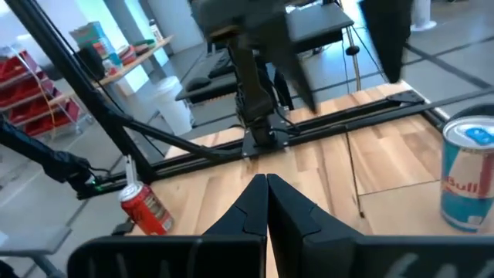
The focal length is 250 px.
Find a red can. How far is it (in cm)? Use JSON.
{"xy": [147, 210], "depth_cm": 50.0}
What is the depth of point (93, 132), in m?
4.09
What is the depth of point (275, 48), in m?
0.17
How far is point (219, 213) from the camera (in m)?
0.54
